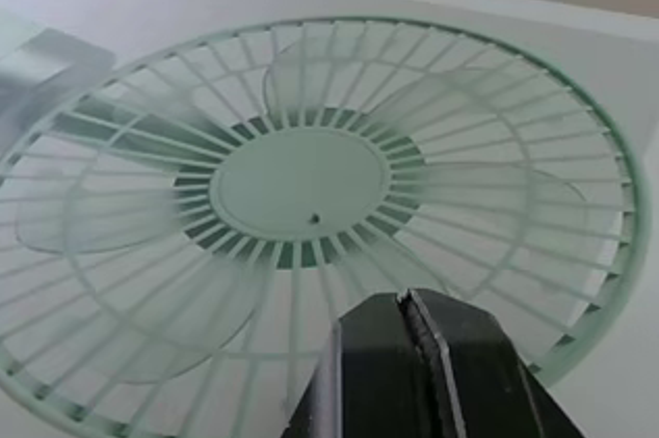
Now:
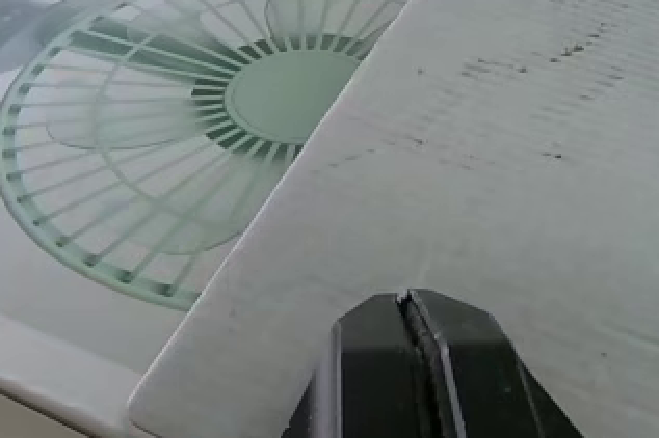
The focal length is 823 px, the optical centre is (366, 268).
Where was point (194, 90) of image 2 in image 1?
[178, 179]
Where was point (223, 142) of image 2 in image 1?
[203, 240]
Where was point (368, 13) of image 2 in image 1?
[376, 82]
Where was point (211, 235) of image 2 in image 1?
[179, 359]
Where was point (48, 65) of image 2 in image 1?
[27, 153]
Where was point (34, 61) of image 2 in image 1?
[12, 149]
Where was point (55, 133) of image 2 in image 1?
[22, 235]
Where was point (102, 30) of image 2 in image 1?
[88, 111]
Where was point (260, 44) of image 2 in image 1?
[255, 122]
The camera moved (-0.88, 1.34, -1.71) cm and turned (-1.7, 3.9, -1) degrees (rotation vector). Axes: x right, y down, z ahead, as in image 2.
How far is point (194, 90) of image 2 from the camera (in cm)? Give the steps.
Same point in image 1: (178, 179)
Lens distortion: small
With the camera's turn undone = (178, 179) rotated by (1.7, -3.9, 1) degrees = (119, 149)
Parallax in x = 119 - 194 = -75 px
Pixels from centre = 119 - 366 = -247 px
Depth = (focal length * move right - pixels from centre * move ahead) / parallax = (823 * (-0.88) - (-247) * (-1.71)) / (-75) = (-724.24 - 422.37) / (-75) = -1146.61 / (-75) = 15.3 cm
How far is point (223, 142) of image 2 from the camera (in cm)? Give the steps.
Same point in image 1: (203, 240)
Lens distortion: small
With the camera's turn undone = (203, 240) rotated by (1.7, -3.9, 1) degrees = (144, 211)
Parallax in x = 144 - 223 = -79 px
Pixels from centre = 144 - 366 = -222 px
Depth = (focal length * move right - pixels from centre * move ahead) / parallax = (823 * (-0.88) - (-222) * (-1.71)) / (-79) = (-724.24 - 379.62) / (-79) = -1103.86 / (-79) = 14.0 cm
